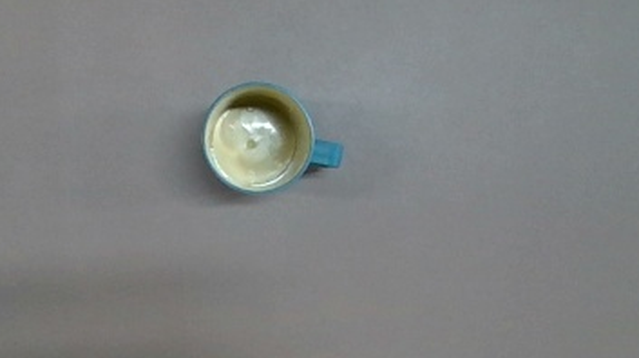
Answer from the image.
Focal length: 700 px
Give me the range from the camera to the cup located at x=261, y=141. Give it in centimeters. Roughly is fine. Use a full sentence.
The distance between the lens and the cup located at x=261, y=141 is 58 centimeters.

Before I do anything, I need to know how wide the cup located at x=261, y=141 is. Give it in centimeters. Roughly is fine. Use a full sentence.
The estimated width of the cup located at x=261, y=141 is 9 centimeters.

